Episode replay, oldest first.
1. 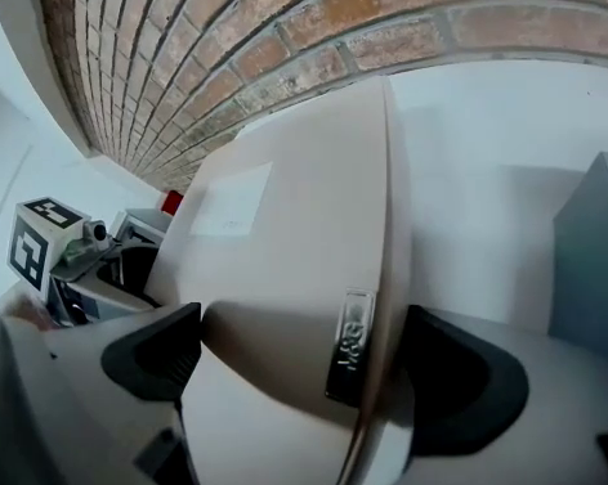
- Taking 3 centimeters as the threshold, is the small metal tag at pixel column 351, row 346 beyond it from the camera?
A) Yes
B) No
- A) Yes
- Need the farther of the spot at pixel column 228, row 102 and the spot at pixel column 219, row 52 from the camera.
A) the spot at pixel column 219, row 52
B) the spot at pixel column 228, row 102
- B) the spot at pixel column 228, row 102
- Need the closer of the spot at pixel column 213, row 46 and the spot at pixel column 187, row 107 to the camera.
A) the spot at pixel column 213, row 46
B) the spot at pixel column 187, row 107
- A) the spot at pixel column 213, row 46
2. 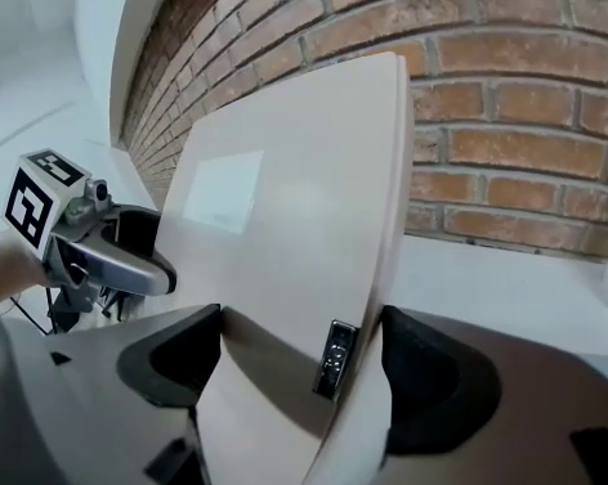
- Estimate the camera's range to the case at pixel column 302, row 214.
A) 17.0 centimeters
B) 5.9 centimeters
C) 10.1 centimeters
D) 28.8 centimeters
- C) 10.1 centimeters
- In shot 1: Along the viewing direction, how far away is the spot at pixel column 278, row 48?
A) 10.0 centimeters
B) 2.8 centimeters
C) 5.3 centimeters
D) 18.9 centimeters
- D) 18.9 centimeters
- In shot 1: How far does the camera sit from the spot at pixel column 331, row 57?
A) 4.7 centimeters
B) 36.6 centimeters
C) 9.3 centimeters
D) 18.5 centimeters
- D) 18.5 centimeters
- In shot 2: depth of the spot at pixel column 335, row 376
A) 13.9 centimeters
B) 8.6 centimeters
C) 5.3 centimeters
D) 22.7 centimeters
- B) 8.6 centimeters
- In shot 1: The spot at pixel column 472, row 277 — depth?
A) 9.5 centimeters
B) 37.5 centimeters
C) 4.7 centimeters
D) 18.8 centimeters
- A) 9.5 centimeters
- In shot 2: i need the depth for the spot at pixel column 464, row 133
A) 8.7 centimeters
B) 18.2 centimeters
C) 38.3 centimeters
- B) 18.2 centimeters
